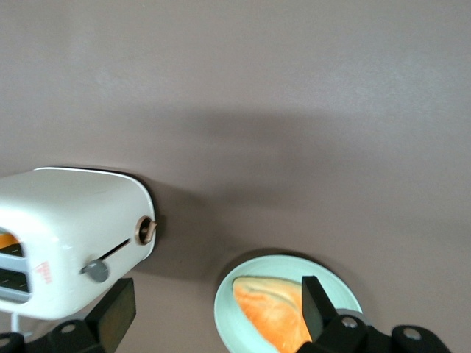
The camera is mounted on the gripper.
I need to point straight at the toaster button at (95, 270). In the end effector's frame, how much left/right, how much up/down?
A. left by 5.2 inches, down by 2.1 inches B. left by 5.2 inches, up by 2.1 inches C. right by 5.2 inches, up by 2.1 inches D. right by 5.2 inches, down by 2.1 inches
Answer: A
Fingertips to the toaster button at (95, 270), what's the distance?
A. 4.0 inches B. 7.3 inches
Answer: B
